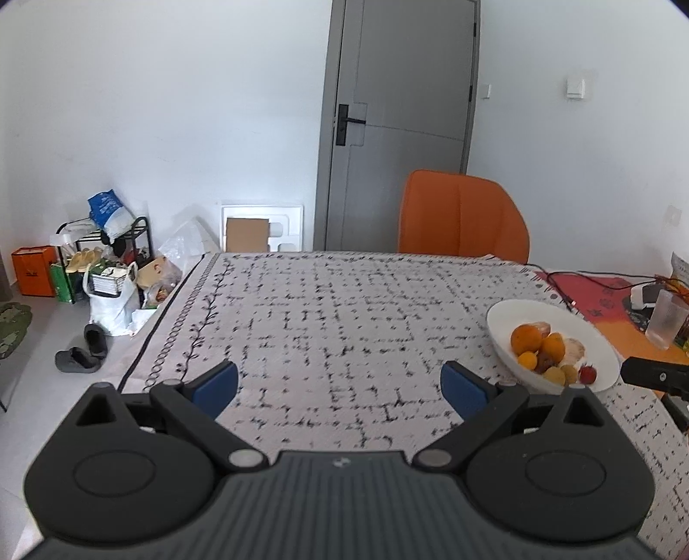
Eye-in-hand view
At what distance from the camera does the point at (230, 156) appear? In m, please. 1.60
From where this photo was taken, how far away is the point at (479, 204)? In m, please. 0.93
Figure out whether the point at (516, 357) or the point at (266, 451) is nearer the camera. point at (266, 451)
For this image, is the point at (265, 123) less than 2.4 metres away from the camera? yes
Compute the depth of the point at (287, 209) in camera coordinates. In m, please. 1.75
